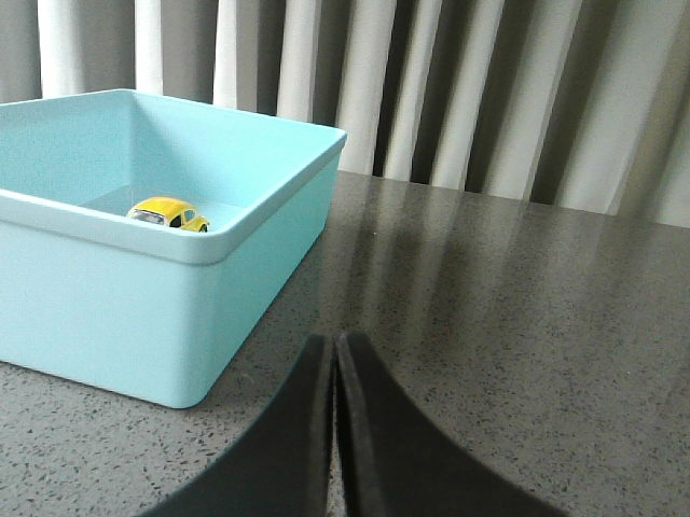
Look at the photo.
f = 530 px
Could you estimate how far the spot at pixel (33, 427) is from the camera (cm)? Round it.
Roughly 25 centimeters.

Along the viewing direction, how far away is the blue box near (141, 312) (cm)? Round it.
I'd say 24 centimeters.

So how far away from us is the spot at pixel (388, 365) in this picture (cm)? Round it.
About 34 centimeters from the camera.

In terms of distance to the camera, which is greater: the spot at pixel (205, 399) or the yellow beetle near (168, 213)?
Farther: the yellow beetle near (168, 213)

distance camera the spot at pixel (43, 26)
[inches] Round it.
I'd say 30 inches.

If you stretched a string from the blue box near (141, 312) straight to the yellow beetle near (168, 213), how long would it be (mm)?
~171 millimeters

